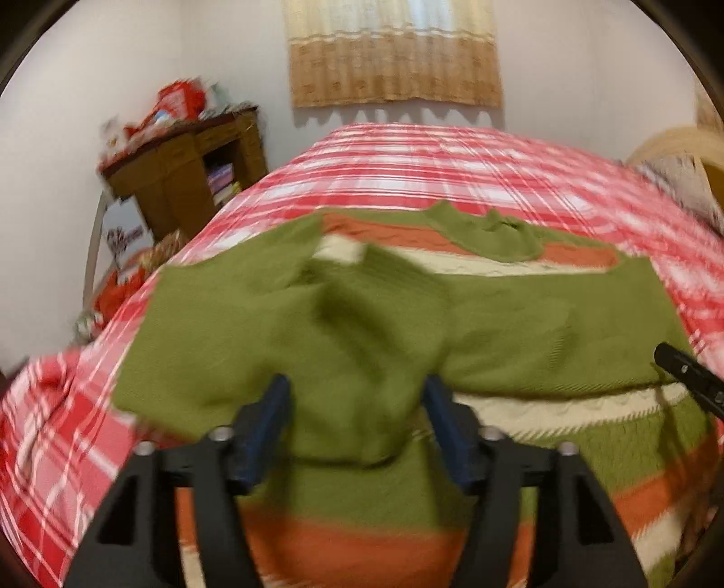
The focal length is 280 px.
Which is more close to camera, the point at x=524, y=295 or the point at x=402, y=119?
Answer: The point at x=524, y=295.
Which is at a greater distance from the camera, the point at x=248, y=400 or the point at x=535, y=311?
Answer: The point at x=535, y=311.
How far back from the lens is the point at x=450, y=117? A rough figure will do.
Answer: About 62 inches.
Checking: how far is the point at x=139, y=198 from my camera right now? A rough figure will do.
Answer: About 44 inches.
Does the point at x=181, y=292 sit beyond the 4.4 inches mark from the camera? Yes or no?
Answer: Yes.
